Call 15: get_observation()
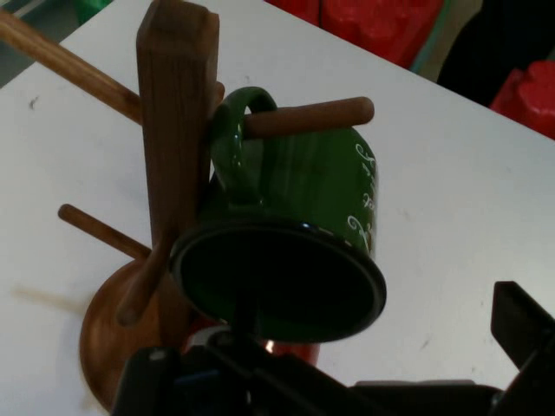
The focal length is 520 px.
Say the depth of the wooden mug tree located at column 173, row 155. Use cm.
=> About 20.6 centimetres
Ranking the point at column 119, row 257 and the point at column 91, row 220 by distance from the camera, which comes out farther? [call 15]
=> The point at column 119, row 257
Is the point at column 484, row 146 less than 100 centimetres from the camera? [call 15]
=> Yes
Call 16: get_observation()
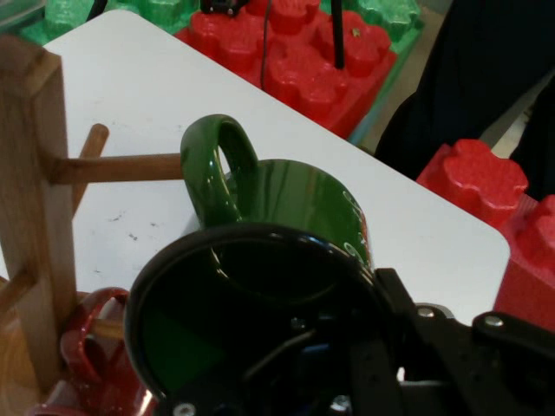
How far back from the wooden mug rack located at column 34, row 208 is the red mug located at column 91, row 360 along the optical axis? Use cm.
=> About 10.2 centimetres
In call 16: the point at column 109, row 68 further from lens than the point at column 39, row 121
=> Yes
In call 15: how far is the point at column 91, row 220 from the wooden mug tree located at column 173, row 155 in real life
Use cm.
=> About 11.6 centimetres
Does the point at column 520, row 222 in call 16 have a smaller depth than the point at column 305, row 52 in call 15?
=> No
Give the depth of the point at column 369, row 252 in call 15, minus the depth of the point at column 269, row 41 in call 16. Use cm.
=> -69.1 centimetres
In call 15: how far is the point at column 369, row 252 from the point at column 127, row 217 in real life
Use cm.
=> About 34.0 centimetres
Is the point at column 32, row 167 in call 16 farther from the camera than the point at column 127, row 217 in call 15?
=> No
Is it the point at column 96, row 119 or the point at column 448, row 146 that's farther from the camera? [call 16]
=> The point at column 448, row 146
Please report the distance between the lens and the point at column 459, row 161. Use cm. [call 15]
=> About 59.1 centimetres
